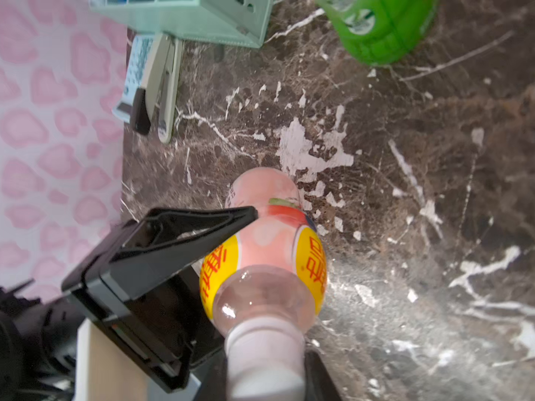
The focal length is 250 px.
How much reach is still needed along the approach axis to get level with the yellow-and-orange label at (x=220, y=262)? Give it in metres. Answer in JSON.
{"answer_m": 0.04}

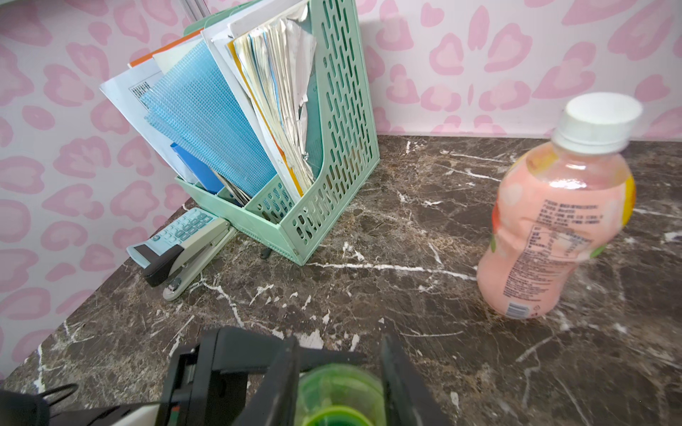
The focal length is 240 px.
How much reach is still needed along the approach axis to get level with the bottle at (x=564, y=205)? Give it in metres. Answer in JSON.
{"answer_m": 0.07}

